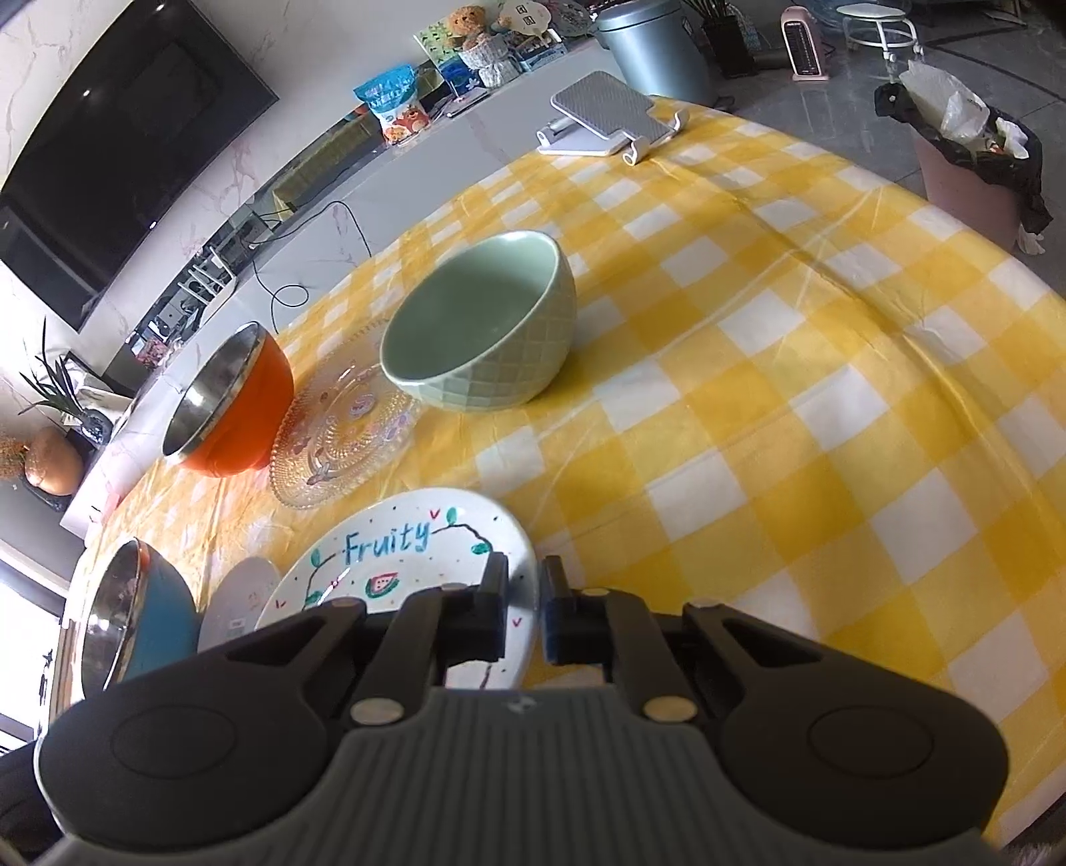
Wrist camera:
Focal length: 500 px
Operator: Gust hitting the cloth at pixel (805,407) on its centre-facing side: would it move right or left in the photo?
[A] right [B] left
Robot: [A] right
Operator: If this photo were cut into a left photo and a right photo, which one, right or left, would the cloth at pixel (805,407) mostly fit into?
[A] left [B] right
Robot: [B] right
